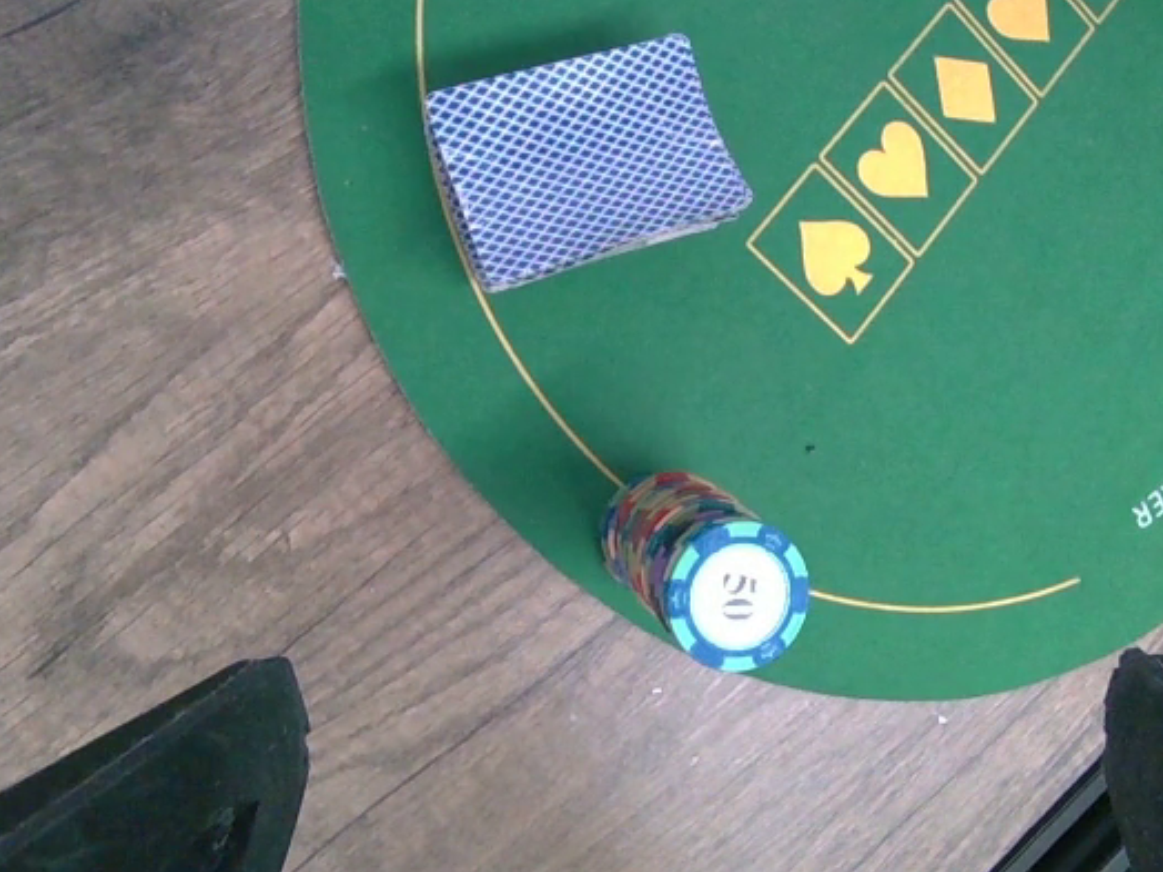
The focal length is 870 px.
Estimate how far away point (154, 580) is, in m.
0.26
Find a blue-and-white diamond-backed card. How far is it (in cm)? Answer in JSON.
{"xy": [584, 160], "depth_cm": 26.9}
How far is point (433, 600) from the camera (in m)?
0.29
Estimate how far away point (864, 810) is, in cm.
33.2
